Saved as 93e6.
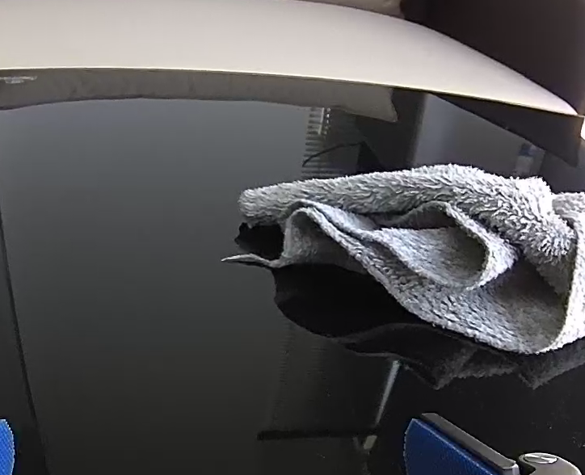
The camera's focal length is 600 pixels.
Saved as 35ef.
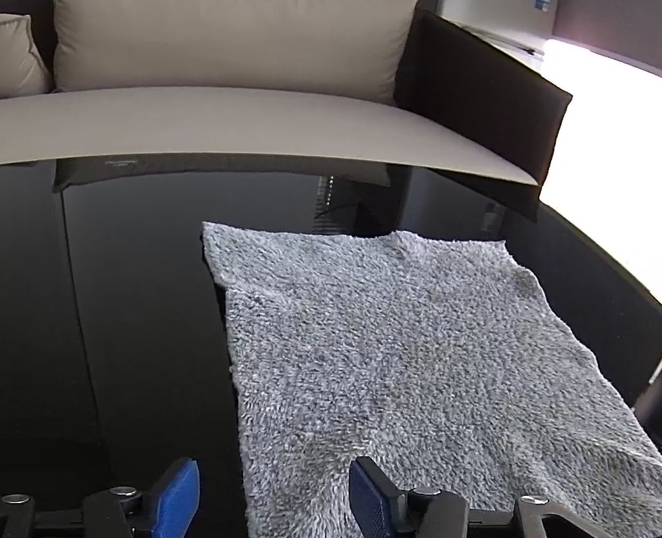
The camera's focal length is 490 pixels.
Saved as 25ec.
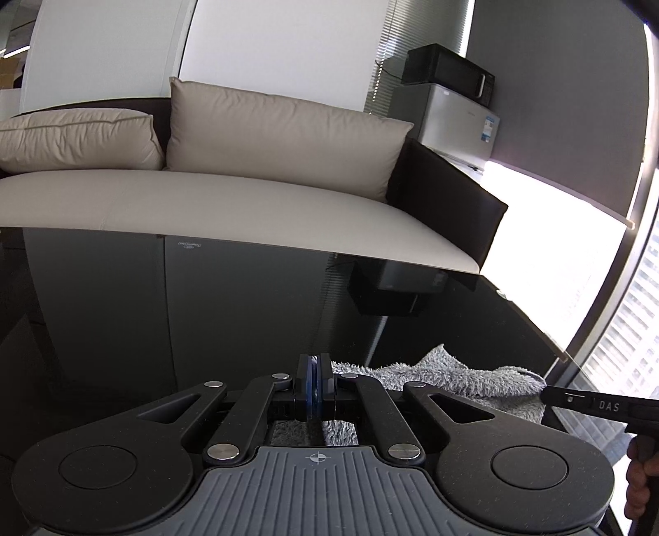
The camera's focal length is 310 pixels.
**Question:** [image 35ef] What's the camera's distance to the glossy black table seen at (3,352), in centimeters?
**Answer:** It's about 23.5cm away.

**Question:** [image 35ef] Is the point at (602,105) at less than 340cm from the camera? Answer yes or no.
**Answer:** yes

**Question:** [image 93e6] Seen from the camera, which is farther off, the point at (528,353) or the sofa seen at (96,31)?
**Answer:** The sofa seen at (96,31) is further.

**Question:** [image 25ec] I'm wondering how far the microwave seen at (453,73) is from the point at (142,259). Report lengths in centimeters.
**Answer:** I get 170.5cm.

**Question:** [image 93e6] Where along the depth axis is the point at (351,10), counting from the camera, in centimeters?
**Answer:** 117.1cm from the camera.

